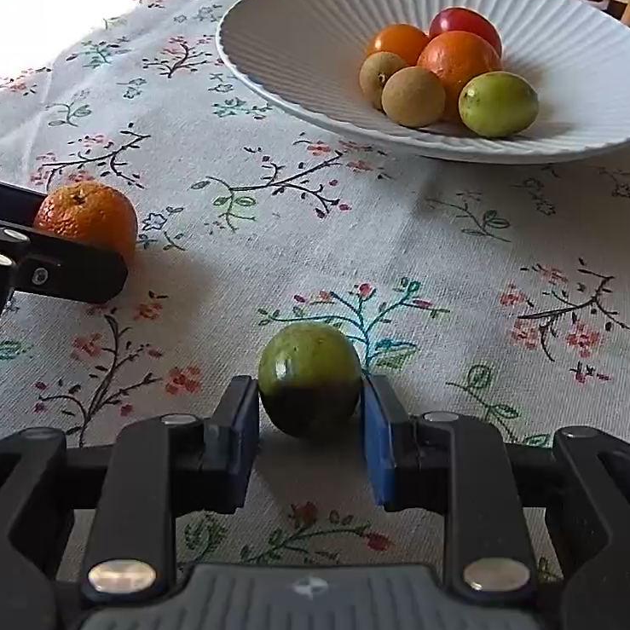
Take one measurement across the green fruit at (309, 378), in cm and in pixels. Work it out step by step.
Actual size ≈ 2.7 cm
Endpoints: (309, 323), (309, 439)
Size in the image = 439 - 323 = 116 px
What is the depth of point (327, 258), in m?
0.21
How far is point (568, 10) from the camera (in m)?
0.31
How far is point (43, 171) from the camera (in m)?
0.25
